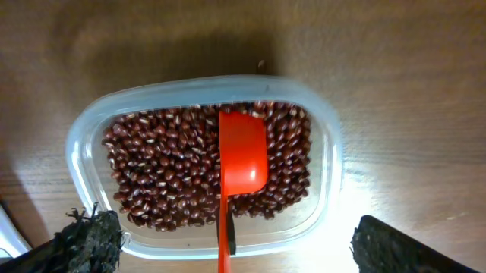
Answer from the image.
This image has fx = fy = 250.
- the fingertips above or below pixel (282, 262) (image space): above
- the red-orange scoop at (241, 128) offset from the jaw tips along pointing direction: 7cm
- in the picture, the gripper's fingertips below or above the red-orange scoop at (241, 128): below
